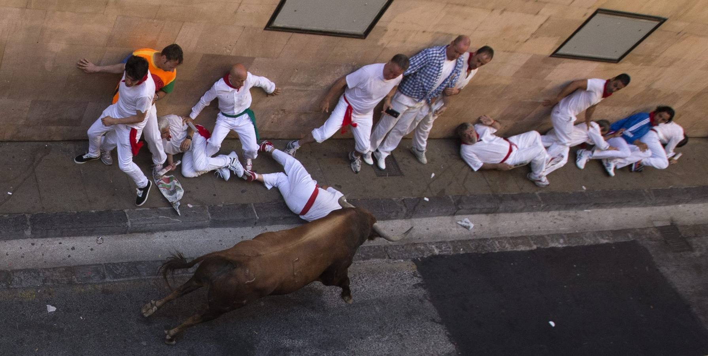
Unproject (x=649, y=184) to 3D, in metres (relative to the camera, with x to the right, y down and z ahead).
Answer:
(4.49, 0.09, 10.46)

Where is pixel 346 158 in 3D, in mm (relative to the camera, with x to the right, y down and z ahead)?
(-95, -246, 8688)

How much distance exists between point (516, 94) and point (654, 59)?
6.57ft

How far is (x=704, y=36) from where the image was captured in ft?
30.4

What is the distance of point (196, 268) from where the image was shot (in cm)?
648

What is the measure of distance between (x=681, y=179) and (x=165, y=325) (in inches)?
326

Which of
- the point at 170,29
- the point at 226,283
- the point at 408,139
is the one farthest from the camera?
the point at 408,139

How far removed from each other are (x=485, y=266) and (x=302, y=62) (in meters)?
3.19

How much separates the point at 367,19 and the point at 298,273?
2957 millimetres

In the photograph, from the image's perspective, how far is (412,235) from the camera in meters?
8.21

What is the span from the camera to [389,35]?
7656 mm

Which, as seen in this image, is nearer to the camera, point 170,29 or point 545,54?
point 170,29

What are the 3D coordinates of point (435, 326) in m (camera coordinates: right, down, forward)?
(0.85, 1.55, 7.20)

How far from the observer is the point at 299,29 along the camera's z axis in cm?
716

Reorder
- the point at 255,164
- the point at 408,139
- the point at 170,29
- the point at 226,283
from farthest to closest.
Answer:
the point at 408,139 → the point at 255,164 → the point at 170,29 → the point at 226,283

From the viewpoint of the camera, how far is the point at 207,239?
7.07 metres

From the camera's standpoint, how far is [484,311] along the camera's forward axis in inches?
298

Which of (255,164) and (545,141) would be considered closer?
(255,164)

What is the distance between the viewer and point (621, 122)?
1053 cm

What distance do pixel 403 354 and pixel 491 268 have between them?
6.32ft

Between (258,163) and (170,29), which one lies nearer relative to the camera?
(170,29)

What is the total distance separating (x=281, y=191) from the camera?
7.70 meters

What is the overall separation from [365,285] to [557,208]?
11.6 feet
